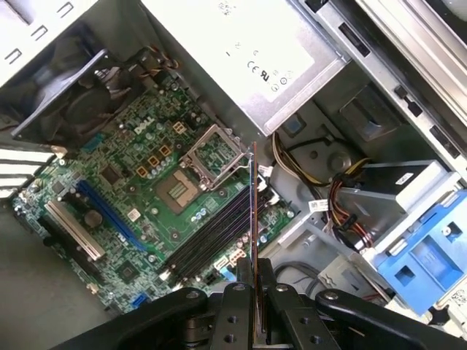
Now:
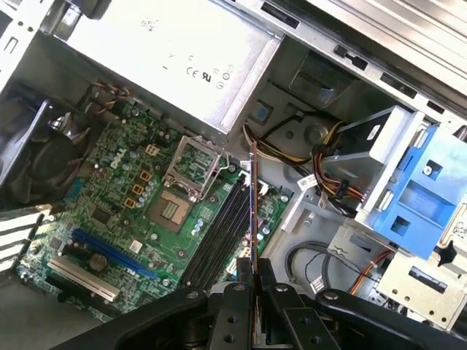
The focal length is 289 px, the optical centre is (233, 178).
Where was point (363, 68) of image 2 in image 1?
[416, 115]
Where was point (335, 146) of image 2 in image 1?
[356, 180]
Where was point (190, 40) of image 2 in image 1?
[260, 36]
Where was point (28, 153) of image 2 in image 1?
[68, 94]
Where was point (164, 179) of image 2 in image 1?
[182, 159]
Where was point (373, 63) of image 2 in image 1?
[427, 113]
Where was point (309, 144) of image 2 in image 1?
[329, 170]
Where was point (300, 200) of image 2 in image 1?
[304, 220]
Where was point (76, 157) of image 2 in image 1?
[108, 111]
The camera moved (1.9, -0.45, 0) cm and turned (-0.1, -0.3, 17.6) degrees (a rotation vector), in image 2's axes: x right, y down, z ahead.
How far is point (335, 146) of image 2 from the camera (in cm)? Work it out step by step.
In image 1: (356, 180)
Lens distortion: small
Without the rotation = (356, 180) rotated by (0.1, 0.3, -17.6) degrees = (353, 142)
Disparity in x = 353 - 335 = 18 px
Pixels from centre = 353 - 233 = 120 px
Depth = (focal length * move right - pixels from centre * move ahead) / disparity = (289 * 1.9 - 120 * 0) / 18 = (549.1 - 0) / 18 = 549.1 / 18 = 30.5 cm
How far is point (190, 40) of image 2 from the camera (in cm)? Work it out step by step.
In image 1: (260, 36)
Lens distortion: small
Without the rotation = (260, 36) rotated by (0.1, 0.3, -17.6) degrees = (217, 34)
Disparity in x = 217 - 190 = 27 px
Pixels from centre = 217 - 233 = -16 px
Depth = (focal length * move right - pixels from centre * move ahead) / disparity = (289 * 1.9 - (-16) * 0) / 27 = (549.1 - 0) / 27 = 549.1 / 27 = 20.3 cm
